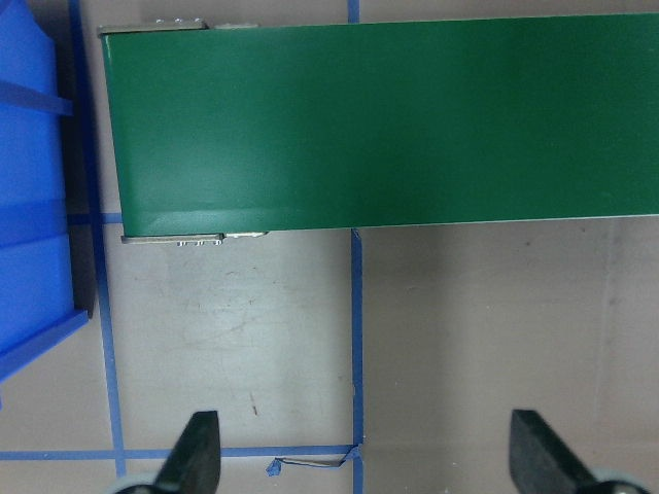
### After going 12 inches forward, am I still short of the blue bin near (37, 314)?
Nope.

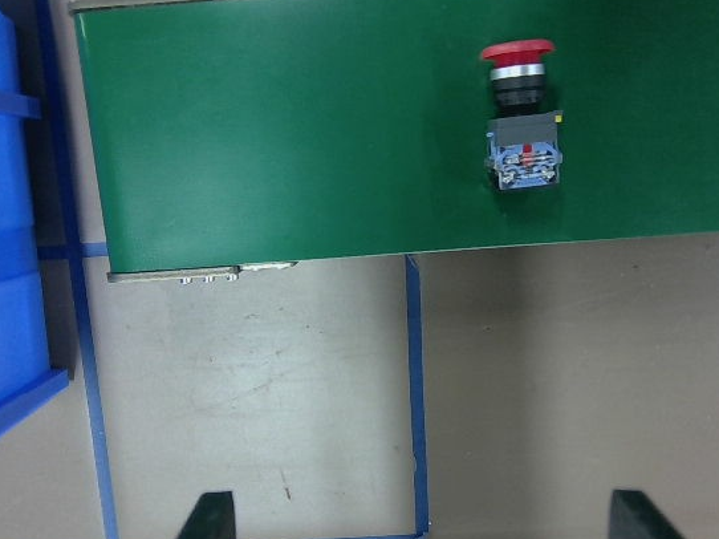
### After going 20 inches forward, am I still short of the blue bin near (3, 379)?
Nope.

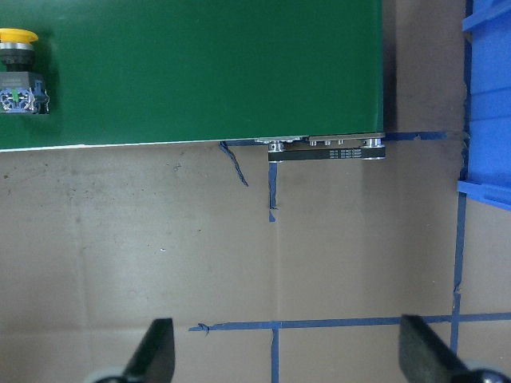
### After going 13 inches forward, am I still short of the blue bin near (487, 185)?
Nope.

